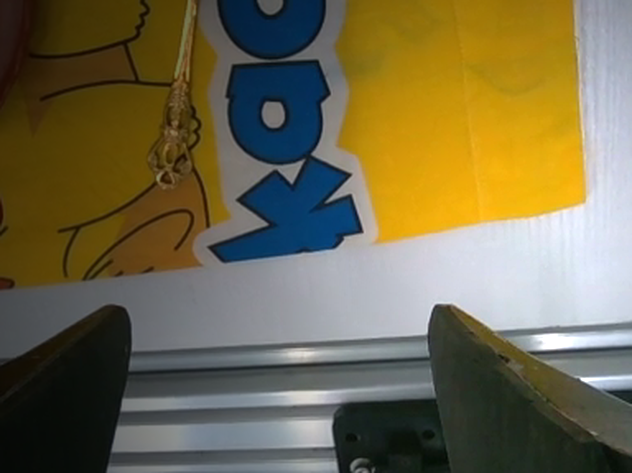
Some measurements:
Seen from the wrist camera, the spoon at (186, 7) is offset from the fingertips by 39 millimeters left.
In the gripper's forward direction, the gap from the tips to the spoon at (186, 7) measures 159 millimeters.
